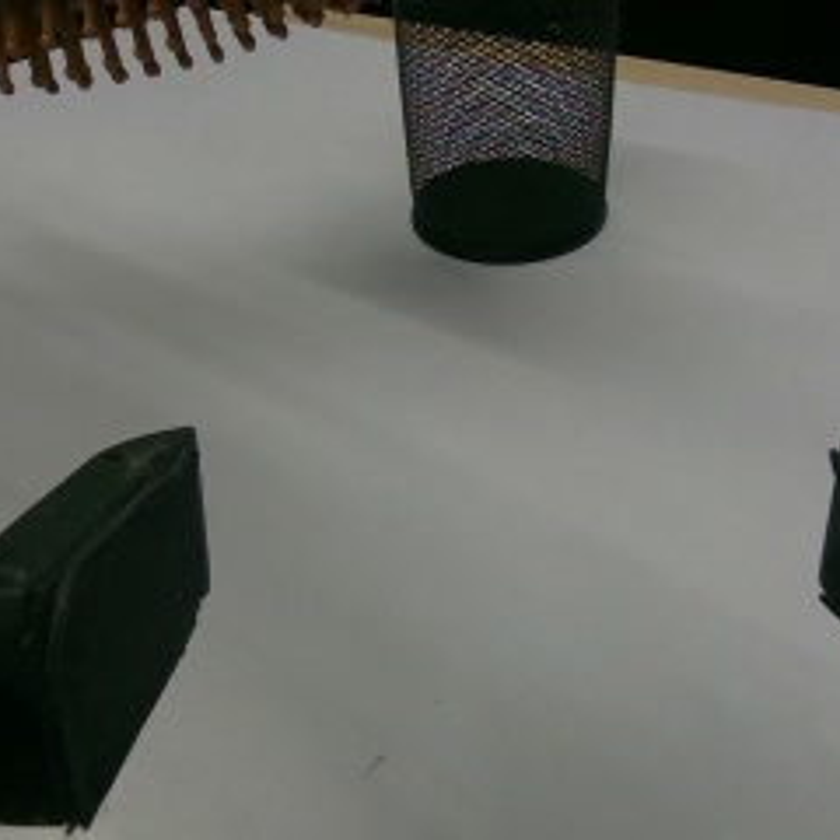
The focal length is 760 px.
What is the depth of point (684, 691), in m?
0.17
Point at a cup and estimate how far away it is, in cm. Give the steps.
Position in the image: (505, 120)
Edges: (407, 133), (610, 133)
Span in pixels = 610 - 407 = 203 px
True span ≈ 7.6 cm
Depth = focal length * true span / span in pixels = 760 * 7.6 / 203 = 28.5 cm
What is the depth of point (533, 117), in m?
0.26
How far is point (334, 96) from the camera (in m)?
0.45
